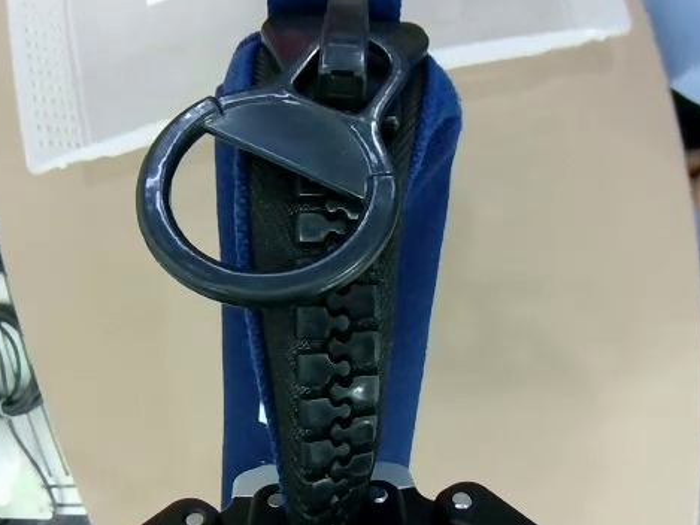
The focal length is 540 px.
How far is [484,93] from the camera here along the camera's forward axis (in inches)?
15.22

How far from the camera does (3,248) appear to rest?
0.430 meters

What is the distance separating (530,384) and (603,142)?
0.198m

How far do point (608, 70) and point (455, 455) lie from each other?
333 millimetres

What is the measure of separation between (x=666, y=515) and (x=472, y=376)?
25.7cm

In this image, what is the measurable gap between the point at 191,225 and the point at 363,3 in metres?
0.342

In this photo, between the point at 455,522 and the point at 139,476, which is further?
the point at 139,476

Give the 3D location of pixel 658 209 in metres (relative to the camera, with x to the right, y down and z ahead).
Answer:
(0.248, -0.044, 0.387)

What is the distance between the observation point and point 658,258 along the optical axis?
39.1 centimetres

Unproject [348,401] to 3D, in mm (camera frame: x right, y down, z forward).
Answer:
(0, 22, 85)

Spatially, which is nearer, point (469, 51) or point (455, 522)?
point (455, 522)

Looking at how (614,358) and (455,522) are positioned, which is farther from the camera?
(614,358)

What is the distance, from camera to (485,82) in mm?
386

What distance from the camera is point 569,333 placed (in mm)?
404

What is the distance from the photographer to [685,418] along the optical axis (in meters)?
0.406

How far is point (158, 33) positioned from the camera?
0.394 m

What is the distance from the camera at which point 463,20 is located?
0.378 meters
